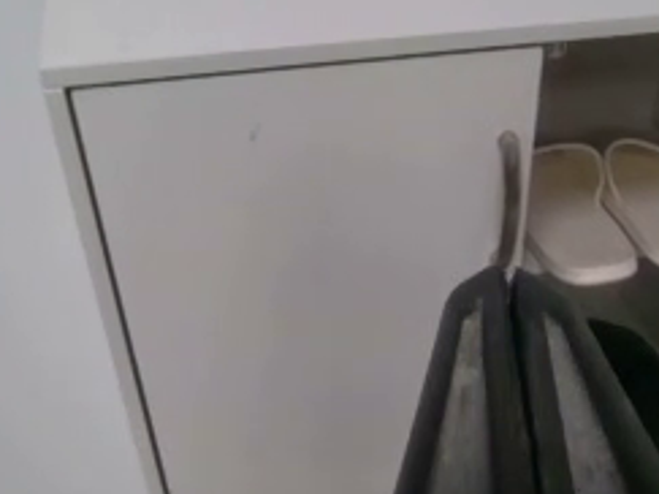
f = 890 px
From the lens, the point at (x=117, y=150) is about 48.2 centimeters away.
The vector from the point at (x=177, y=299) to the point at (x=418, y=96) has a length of 18.4 centimeters.
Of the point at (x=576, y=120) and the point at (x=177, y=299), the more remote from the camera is the point at (x=576, y=120).
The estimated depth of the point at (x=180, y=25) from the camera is 49.1 centimeters.
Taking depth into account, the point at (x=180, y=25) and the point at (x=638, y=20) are 25.1 centimeters apart.
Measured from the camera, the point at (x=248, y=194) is 51.3 centimeters away.
